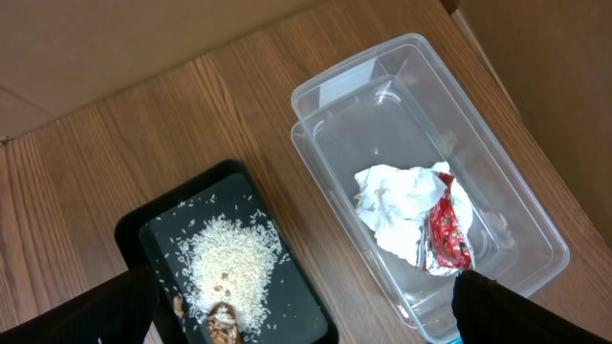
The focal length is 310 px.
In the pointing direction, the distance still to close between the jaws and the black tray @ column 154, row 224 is 278 millimeters.
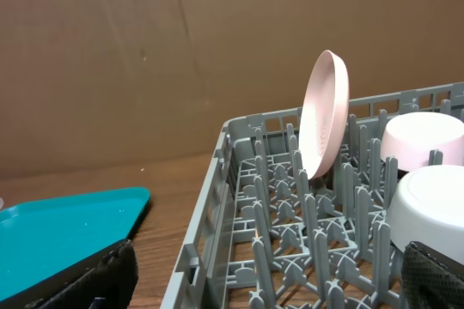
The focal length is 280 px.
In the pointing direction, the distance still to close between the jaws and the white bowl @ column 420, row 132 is 274 millimeters.
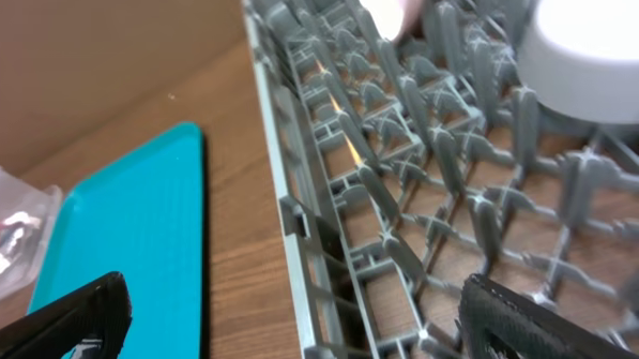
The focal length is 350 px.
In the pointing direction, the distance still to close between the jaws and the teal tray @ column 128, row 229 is 323 millimeters.
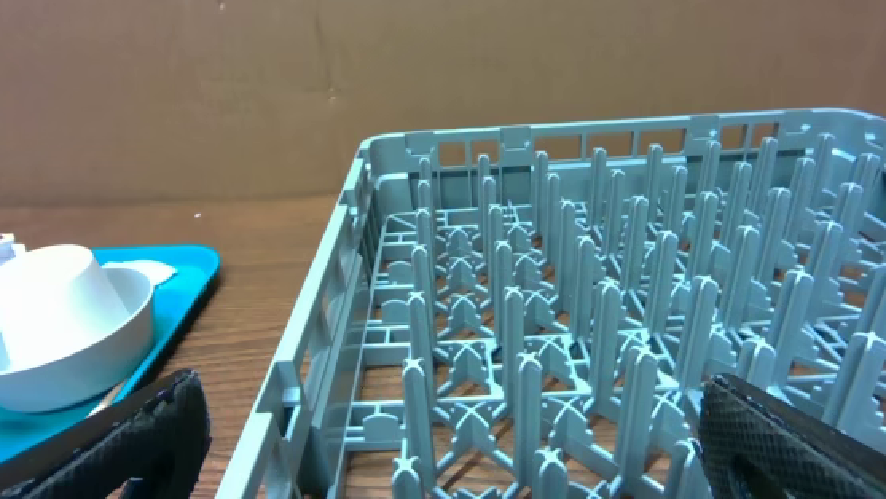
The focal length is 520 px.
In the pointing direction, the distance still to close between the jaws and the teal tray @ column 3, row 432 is 163 millimeters.
